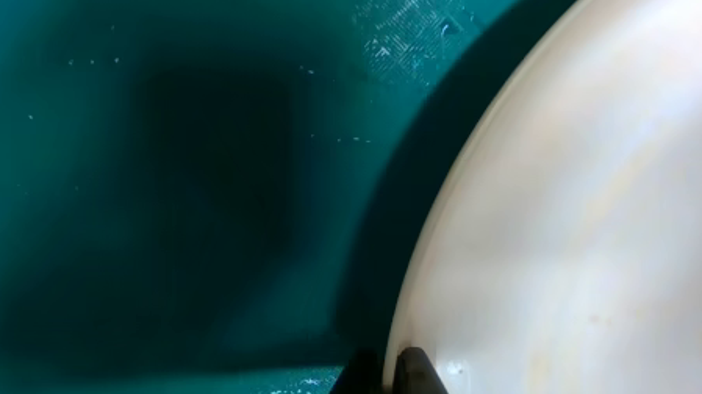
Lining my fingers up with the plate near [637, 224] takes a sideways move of 5.3 cm right.
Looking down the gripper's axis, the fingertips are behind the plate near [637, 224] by 2.1 cm.
